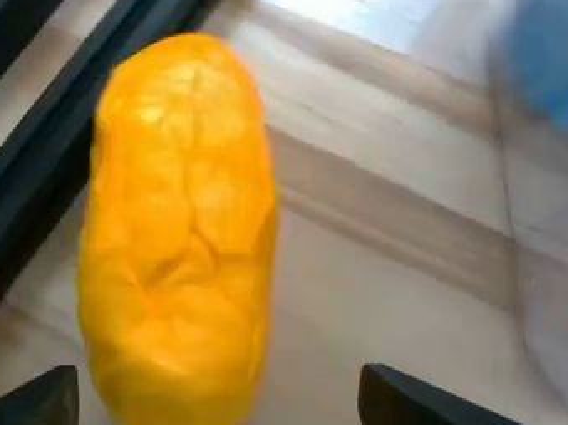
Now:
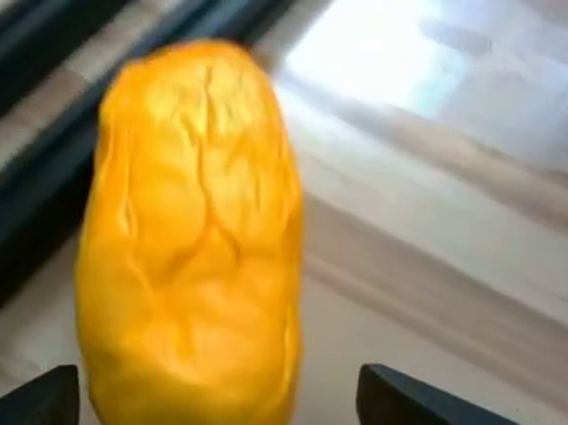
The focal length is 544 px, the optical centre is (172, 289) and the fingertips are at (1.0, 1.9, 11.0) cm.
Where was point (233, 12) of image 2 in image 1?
out of view
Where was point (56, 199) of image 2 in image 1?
[61, 167]
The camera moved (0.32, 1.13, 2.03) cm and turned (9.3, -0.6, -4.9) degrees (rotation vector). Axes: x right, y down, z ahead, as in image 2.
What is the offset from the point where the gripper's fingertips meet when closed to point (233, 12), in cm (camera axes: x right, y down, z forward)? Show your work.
Match in image 1: out of view, so can't triangulate
Depth ≈ 17.9 cm
Right of the camera = (x - centre x) · depth / focal length = (233 - 172) · 17.9 / 544 = 2.0 cm
Down from the camera = (y - centre y) · depth / focal length = (12 - 289) · 17.9 / 544 = -9.1 cm
From the fingertips = (right, down, depth) - fingertips = (2.0, -9.1, 17.9) - (1.0, 1.9, 11.0) = (1.0, -11.0, 6.9) cm
Between the fingers? no
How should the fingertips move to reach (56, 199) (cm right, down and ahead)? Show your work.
Match in image 1: (61, 167)
Lens distortion: small
With the camera's turn undone = (61, 167) rotated by (-9.3, 0.6, 4.9) degrees = (76, 249)
Disparity in y = 249 - 199 = 50 px
Pixels from centre = 249 - 289 = -40 px
Depth = (focal length · move down - pixels from centre · move ahead) / disparity = (544 · 1.13 - (-40) · 2.03) / 50 = (614.72 - (-81.2)) / 50 = 695.92 / 50 = 13.9 cm
Right of the camera = (x - centre x) · depth / focal length = (56 - 172) · 13.9 / 544 = -3.0 cm
Down from the camera = (y - centre y) · depth / focal length = (199 - 289) · 13.9 / 544 = -2.3 cm
From the fingertips = (right, down, depth) - fingertips = (-3.0, -2.3, 13.9) - (1.0, 1.9, 11.0) = (-4.0, -4.2, 2.9) cm
Between the fingers? no
